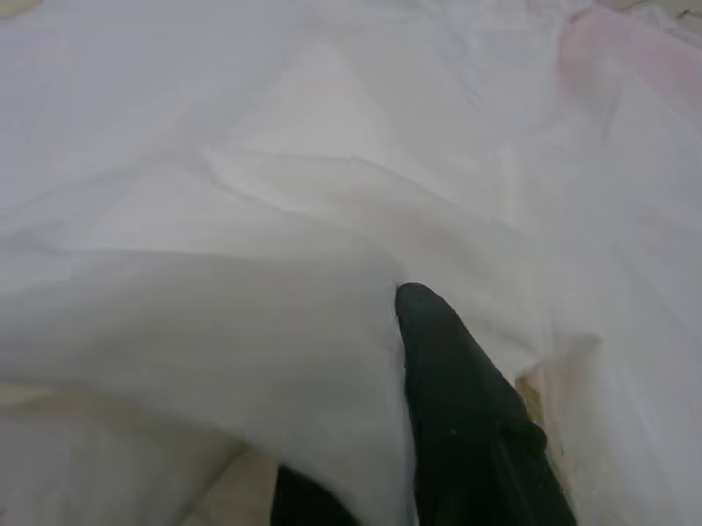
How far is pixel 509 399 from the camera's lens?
0.226ft
